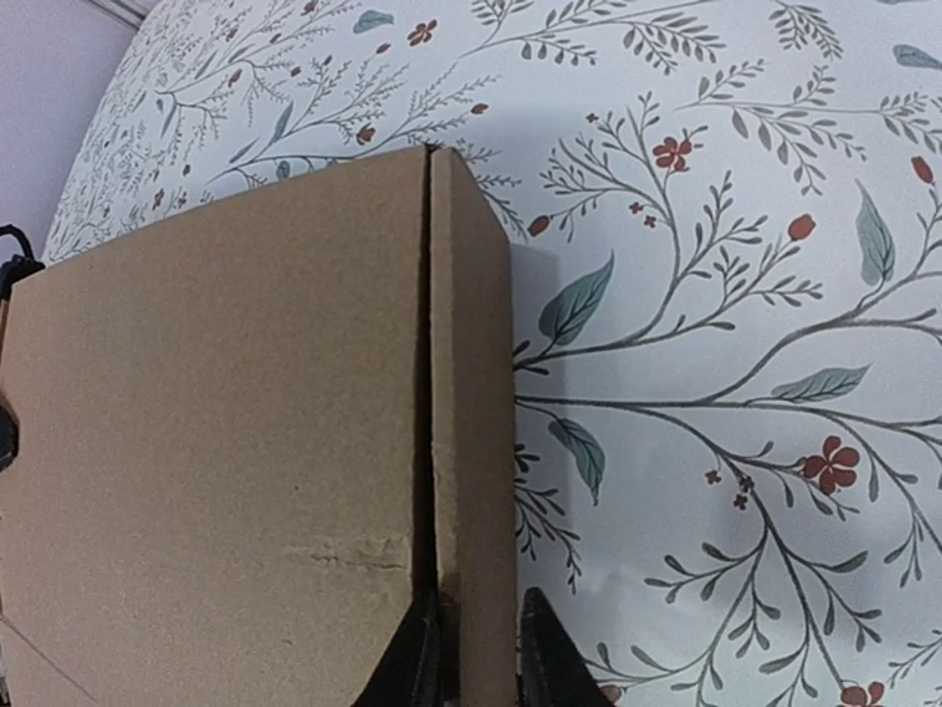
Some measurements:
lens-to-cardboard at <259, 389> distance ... 12.1 cm
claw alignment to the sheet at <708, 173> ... right: 7.3 cm, then up: 7.9 cm
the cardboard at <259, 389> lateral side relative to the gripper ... left
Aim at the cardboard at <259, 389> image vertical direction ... up
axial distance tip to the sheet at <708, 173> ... 8.6 cm
